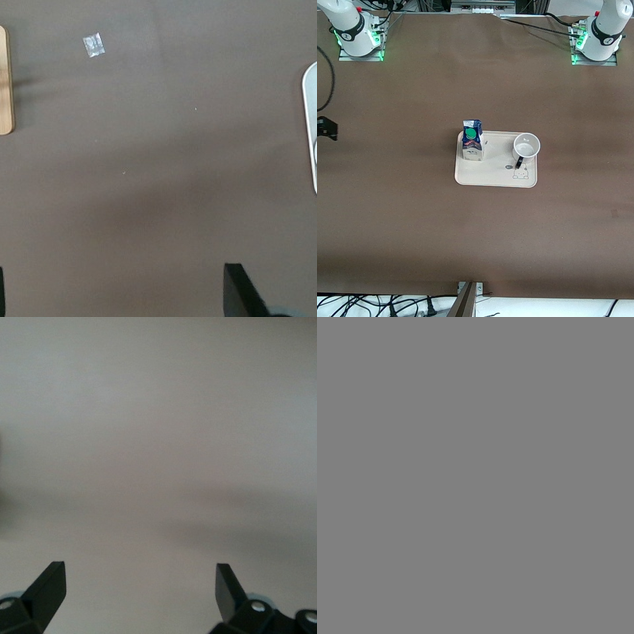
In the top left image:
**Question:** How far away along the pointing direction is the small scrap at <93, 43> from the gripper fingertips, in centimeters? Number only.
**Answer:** 38.8

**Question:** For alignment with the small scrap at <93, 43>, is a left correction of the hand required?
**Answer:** yes

